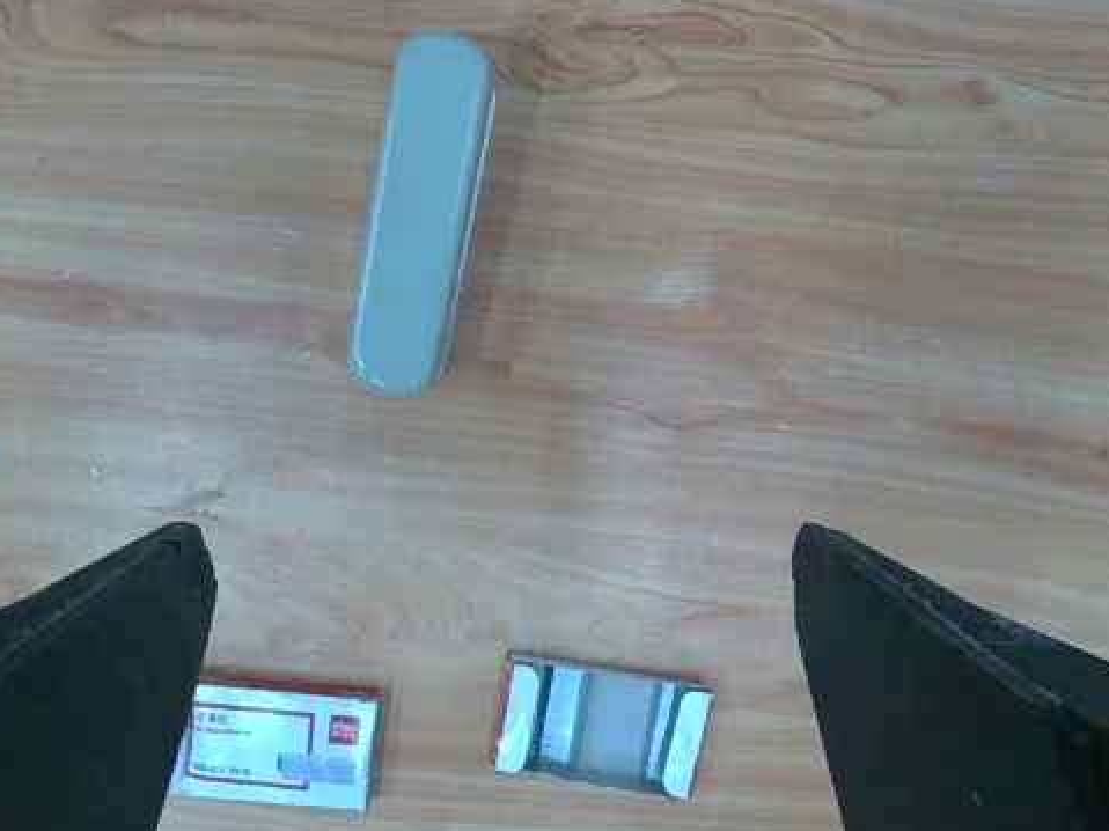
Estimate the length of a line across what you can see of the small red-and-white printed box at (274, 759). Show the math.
Real span: about 4.0 cm
Edges: (271, 801), (280, 684)
Apparent span = sqrt((280 - 271)^2 + (801 - 684)^2) = 117 px
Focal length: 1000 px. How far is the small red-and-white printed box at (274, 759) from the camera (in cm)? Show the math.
Distance from the camera = focal length * real span / apparent span = 1000 * 4.0 / 117 = 34.2 cm
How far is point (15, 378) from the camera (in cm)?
33.1
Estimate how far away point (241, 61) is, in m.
0.323
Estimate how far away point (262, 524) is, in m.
0.336
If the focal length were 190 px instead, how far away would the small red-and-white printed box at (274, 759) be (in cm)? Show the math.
Distance from the camera = focal length * real span / apparent span = 190 * 4.0 / 117 = 6.5 cm
